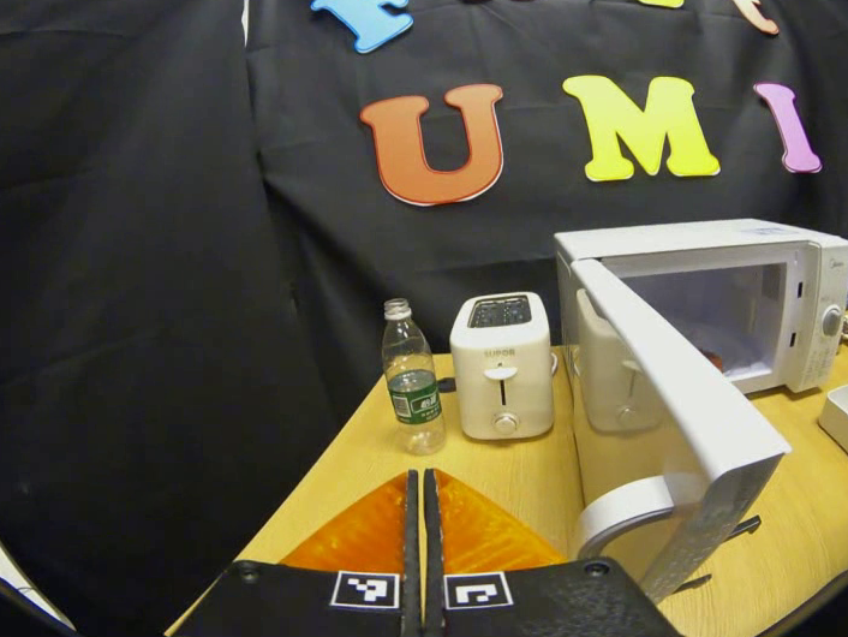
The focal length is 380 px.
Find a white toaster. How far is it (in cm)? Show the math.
Pixel: (500, 337)
Edge pixels: (454, 372), (552, 361)
Apparent size = sqrt((552 - 454)^2 + (372 - 361)^2) = 99 px
Physical size ≈ 11.4 cm
Depth = focal length * physical size / apparent size = 380 * 11.4 / 99 = 43.8 cm
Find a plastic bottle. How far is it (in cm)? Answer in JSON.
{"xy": [404, 345], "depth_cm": 41.7}
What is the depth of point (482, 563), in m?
0.079
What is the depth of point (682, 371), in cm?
13.2
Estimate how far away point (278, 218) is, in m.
0.763
